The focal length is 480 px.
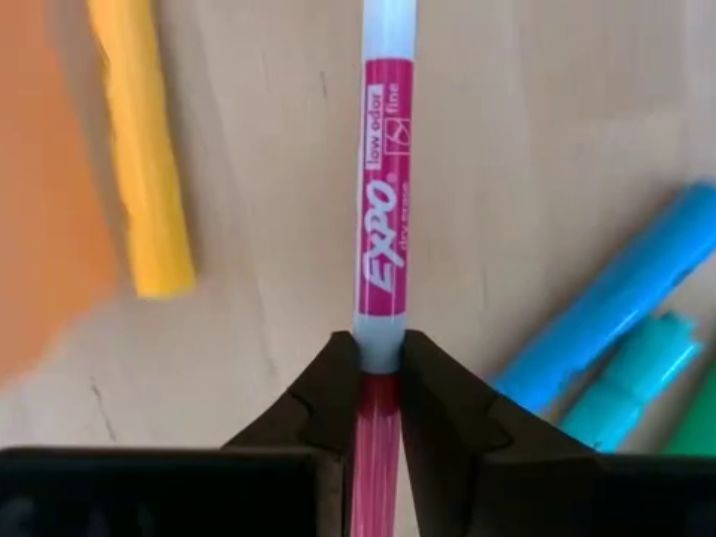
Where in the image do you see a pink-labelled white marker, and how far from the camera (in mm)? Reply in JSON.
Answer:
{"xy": [384, 194], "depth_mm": 93}

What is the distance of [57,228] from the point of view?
0.15 metres

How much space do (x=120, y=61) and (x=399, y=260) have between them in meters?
0.10

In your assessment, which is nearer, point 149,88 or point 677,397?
point 149,88

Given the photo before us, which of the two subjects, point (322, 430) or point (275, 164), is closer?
point (322, 430)

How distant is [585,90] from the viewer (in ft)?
0.49

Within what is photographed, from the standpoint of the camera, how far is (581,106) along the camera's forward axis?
0.15m

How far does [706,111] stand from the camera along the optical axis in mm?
151

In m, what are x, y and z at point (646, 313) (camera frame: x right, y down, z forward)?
(0.090, 0.014, 0.154)

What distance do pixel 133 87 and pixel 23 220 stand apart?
6.2 cm

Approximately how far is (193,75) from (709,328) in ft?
0.61

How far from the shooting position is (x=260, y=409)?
16.6 centimetres

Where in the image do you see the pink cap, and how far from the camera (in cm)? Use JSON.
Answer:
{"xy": [376, 463], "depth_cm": 10.1}

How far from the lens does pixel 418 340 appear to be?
10.0 cm

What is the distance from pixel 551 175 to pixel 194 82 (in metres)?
0.11

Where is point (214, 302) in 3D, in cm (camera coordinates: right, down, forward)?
(-4.8, 1.1, 15.9)

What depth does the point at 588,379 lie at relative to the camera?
0.16 meters

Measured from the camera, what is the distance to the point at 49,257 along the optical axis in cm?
15.5
